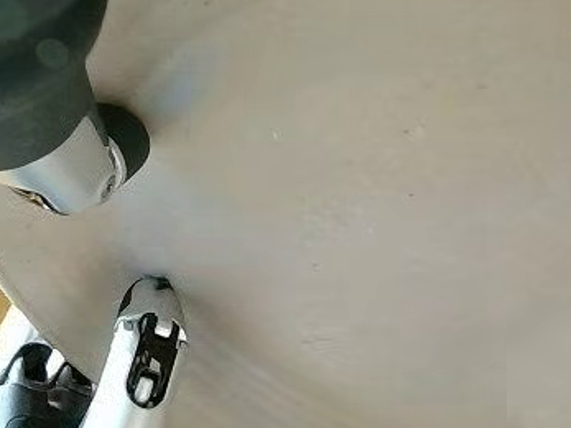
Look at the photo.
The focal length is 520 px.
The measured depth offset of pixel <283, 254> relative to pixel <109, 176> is 1.6 in.
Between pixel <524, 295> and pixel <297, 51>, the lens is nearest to pixel <297, 51>.
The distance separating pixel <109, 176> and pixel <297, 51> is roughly 1.5 in.
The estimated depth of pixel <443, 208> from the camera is 4.3 in.
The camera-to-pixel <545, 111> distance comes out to 3.6 in.
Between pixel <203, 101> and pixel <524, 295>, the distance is 2.9 in.
